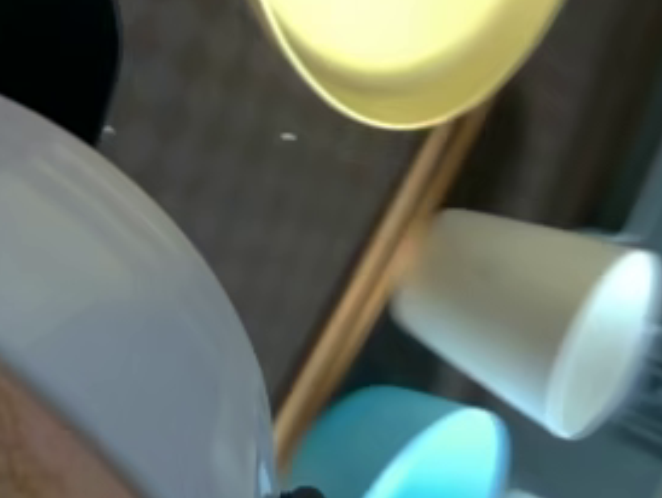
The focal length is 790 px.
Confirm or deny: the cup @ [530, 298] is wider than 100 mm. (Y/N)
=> N
